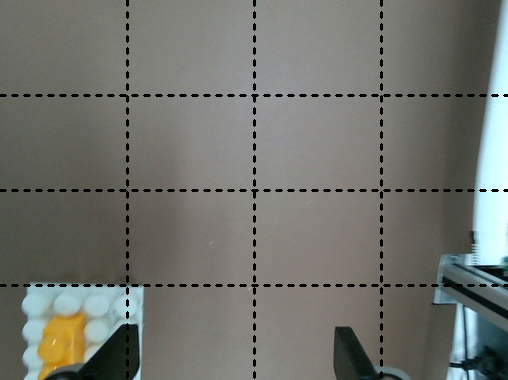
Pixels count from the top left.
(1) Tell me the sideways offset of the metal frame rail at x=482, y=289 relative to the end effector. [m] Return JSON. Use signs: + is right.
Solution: {"right_m": 0.274}
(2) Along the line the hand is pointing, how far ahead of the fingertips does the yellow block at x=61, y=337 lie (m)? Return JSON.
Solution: {"result_m": 0.171}
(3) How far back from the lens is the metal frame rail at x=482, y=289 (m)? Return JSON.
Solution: {"result_m": 0.387}
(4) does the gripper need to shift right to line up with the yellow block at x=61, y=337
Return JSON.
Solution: {"result": false}
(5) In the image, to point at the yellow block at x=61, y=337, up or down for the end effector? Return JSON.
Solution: {"result": "down"}
